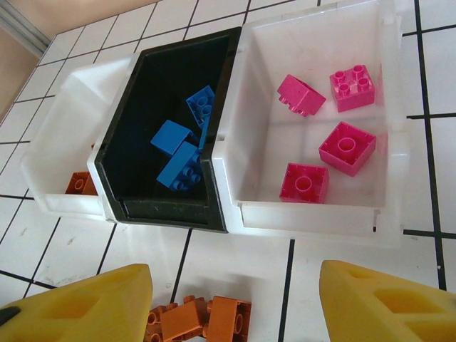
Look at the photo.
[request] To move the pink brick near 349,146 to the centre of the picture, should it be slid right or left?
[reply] Left
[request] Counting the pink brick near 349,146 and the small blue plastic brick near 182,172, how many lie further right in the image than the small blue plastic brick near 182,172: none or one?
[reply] One
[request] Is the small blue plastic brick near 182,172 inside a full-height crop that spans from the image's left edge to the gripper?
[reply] Yes
